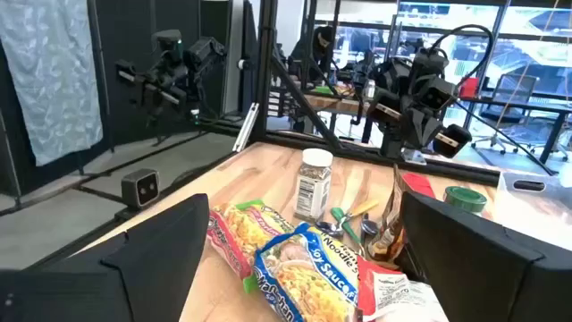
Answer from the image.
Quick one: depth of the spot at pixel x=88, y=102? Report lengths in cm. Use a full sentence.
The z-distance from the camera to the spot at pixel x=88, y=102 is 233.3 cm.
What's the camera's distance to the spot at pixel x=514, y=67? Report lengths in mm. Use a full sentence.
The camera is separated from the spot at pixel x=514, y=67 by 3972 mm.
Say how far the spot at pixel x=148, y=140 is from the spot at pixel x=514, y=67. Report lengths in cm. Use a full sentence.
The straight-line distance between the spot at pixel x=148, y=140 and the spot at pixel x=514, y=67 is 486.8 cm.
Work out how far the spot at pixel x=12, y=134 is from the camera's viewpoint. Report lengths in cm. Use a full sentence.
From the viewpoint of this photo, the spot at pixel x=12, y=134 is 189.2 cm away.
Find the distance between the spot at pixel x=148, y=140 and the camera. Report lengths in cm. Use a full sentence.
The depth of the spot at pixel x=148, y=140 is 328.8 cm.
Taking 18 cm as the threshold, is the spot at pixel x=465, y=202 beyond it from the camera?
yes
